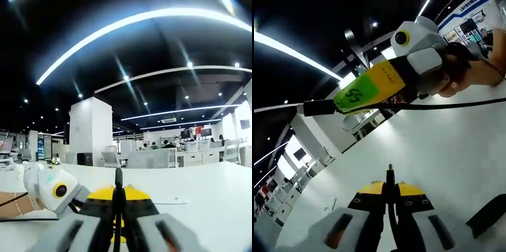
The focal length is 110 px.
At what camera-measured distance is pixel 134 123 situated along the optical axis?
525.7 cm

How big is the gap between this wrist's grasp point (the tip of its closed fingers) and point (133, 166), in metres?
1.00

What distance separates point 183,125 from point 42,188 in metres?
5.91

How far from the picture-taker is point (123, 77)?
9.921 ft

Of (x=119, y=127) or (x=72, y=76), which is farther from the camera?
(x=119, y=127)

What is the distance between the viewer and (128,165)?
42.91 inches

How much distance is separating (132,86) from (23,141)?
288.28 inches

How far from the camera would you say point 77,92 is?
11.078ft

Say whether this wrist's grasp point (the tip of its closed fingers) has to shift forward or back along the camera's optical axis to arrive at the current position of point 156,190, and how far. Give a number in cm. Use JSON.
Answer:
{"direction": "forward", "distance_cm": 26.8}

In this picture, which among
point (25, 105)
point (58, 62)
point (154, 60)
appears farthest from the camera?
point (25, 105)

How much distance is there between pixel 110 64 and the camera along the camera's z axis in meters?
2.45

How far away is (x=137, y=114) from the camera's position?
5326 millimetres

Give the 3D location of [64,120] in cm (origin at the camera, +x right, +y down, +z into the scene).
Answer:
(-296.2, -28.6, 482.4)

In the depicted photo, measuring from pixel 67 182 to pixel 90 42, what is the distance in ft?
6.24

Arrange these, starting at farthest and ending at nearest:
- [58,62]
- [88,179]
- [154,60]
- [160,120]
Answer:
[160,120], [154,60], [58,62], [88,179]

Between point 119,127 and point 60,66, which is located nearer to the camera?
point 60,66

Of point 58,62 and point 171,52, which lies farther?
point 171,52

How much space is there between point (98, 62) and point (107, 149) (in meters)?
2.18

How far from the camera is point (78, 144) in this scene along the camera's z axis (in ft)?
10.03

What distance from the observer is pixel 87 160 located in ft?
8.40

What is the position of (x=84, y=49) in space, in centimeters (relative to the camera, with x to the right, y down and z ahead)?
(-84.2, -166.8, 186.6)

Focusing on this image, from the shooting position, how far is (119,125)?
17.093 feet

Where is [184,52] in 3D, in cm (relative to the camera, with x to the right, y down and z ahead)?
(141.9, -176.2, 191.3)

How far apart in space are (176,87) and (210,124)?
3.82 m

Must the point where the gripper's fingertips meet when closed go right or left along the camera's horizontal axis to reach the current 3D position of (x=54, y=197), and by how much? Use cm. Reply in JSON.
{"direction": "left", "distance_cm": 10.6}

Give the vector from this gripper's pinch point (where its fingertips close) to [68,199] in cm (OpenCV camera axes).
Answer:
(-9.4, 5.4, 0.9)

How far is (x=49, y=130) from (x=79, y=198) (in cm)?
608.8
